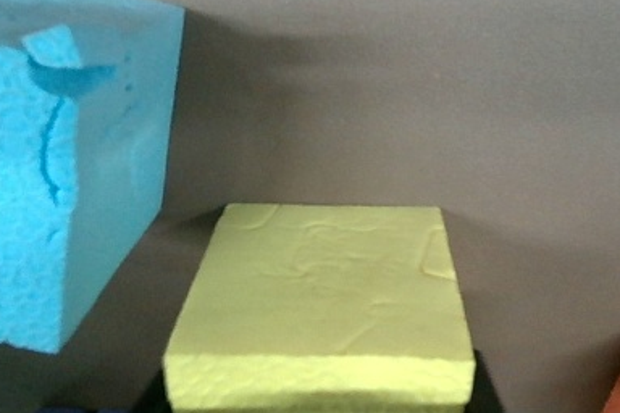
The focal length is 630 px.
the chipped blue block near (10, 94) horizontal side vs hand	Left
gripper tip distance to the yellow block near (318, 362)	5.0 cm
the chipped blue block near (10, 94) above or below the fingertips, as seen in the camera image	Above
